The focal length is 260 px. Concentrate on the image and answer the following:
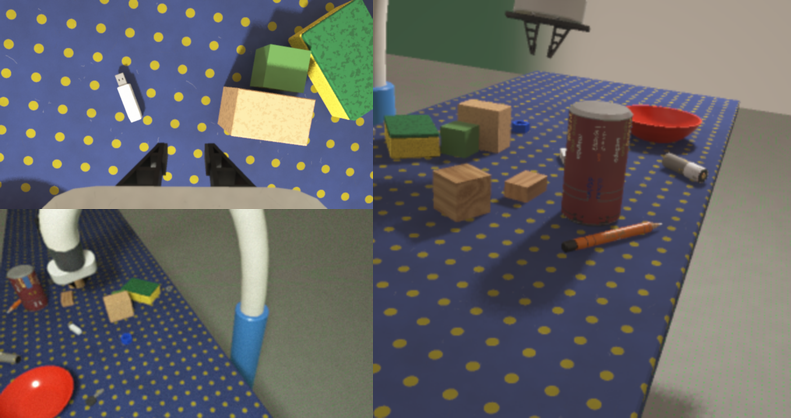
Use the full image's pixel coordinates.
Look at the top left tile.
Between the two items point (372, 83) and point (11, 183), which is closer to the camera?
point (372, 83)

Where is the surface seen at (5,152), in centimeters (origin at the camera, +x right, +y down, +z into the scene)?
(-18.2, 4.8, 26.2)

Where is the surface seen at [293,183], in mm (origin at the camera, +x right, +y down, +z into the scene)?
(118, 86, 284)

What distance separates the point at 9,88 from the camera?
0.841ft

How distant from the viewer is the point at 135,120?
256mm

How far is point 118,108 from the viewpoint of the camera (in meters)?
0.265

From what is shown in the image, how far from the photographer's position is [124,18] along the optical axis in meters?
0.257

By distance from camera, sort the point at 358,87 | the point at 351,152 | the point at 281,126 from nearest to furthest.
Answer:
the point at 281,126, the point at 358,87, the point at 351,152

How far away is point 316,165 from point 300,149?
27 mm

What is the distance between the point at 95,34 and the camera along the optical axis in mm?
257

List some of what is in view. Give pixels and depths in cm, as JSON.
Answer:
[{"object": "block", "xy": [280, 68], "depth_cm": 23.3}, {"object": "plug", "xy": [128, 98], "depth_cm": 25.3}, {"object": "sponge", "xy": [341, 58], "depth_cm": 24.0}, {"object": "box", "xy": [265, 115], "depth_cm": 21.2}]

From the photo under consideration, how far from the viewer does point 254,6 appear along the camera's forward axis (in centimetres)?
26.4

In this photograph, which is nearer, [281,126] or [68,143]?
[281,126]

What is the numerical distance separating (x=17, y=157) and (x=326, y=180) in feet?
1.075

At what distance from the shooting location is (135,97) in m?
0.263

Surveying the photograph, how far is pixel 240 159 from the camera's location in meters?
0.278

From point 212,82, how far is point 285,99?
0.080 meters

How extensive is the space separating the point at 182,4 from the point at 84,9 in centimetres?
9.6
